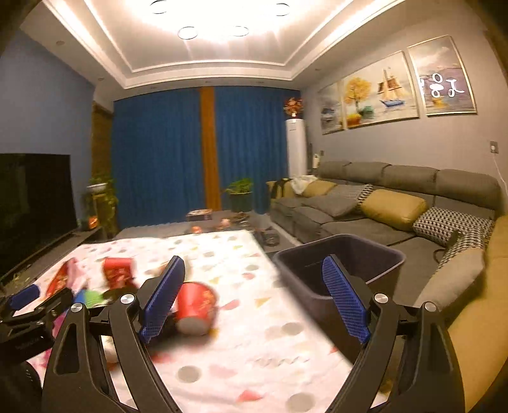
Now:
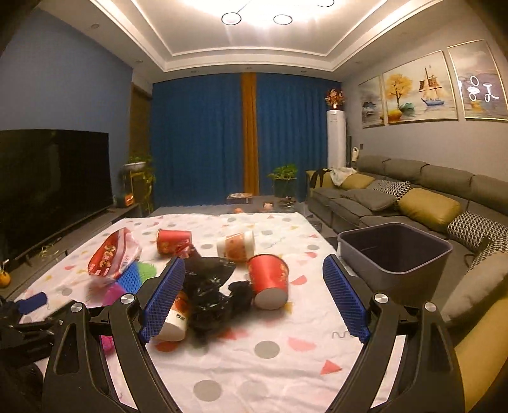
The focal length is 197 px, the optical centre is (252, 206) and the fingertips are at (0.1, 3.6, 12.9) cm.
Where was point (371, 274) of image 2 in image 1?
[304, 297]
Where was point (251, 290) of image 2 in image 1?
[173, 318]
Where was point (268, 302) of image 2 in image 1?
[191, 329]
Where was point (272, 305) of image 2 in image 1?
[196, 332]
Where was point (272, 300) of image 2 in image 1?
[194, 327]
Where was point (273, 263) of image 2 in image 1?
[196, 291]
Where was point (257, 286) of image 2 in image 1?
[179, 314]
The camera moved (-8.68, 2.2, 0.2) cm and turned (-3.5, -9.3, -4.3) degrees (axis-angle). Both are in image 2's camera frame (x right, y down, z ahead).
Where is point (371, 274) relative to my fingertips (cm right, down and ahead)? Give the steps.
Match in image 1: (304, 297)
Lens distortion: too large to triangulate
Estimated depth ≈ 28.0 cm
Right of the camera ≈ 20.5 cm
Down from the camera ≈ 11.7 cm
Offset = (right, down, depth) - fingertips = (20.5, 11.7, 28.0) - (0.1, 3.6, 12.9) = (20.4, 8.1, 15.1) cm
If I closed now, would that point be between the fingertips? no
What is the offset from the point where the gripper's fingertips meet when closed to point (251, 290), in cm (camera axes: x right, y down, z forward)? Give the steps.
Match in image 1: (173, 318)
Lens distortion: too large to triangulate
Estimated depth ≈ 26.9 cm
Right of the camera ≈ -0.1 cm
Down from the camera ≈ 12.2 cm
Offset = (right, down, depth) - fingertips = (-0.1, 12.2, 26.9) - (0.1, 3.6, 12.9) = (-0.2, 8.6, 14.0) cm
If I closed now, would that point be between the fingertips? no
